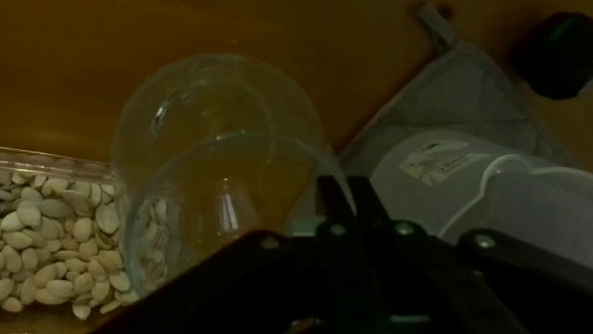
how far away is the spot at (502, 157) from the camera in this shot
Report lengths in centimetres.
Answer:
Somewhere near 25.5 cm.
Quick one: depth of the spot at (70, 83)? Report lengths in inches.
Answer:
12.5 in or so.
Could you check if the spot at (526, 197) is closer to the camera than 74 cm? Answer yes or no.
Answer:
yes
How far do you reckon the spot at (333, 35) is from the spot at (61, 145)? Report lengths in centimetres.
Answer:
Around 20.6 cm.
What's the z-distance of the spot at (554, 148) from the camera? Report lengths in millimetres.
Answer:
The spot at (554, 148) sits about 409 mm away.
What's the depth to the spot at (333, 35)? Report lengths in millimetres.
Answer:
Roughly 345 mm from the viewpoint.
